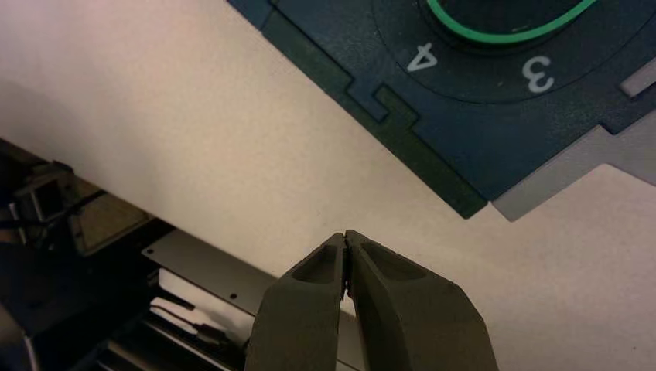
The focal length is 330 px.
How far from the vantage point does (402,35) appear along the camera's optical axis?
0.104m

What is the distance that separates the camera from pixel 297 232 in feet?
0.847

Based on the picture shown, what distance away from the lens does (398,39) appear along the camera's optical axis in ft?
0.343

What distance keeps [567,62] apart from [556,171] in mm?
33

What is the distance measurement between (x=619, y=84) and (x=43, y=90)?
1.343 feet

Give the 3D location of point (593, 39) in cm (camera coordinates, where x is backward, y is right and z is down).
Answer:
(-8.7, 7.2, -3.9)

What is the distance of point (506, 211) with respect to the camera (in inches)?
4.42

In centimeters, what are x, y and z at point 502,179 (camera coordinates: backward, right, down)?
(-10.8, 5.8, -0.1)

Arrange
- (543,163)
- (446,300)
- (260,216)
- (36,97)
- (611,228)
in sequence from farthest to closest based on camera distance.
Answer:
(36,97)
(260,216)
(611,228)
(543,163)
(446,300)

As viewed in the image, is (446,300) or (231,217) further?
(231,217)

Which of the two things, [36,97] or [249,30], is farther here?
[36,97]

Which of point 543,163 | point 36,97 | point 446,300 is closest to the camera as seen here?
point 446,300

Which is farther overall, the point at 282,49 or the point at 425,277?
the point at 282,49

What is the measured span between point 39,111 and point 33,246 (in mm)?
136

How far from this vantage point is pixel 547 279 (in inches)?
7.96

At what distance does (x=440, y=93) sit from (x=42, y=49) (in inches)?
13.73

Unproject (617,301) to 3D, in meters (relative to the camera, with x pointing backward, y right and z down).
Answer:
(-0.192, 0.171, 0.069)

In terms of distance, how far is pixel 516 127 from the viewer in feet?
0.333

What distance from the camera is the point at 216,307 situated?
1.464 feet

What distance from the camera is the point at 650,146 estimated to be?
9.1 centimetres

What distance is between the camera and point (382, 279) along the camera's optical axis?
0.089 metres

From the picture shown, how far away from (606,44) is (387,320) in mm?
93

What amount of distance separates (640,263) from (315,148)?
19.9cm
